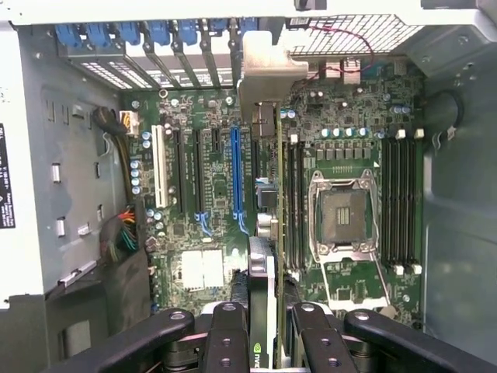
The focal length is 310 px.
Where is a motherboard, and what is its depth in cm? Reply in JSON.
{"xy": [207, 178], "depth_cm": 33.3}
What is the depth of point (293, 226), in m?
0.34
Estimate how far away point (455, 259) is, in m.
0.29
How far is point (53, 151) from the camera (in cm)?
21.0
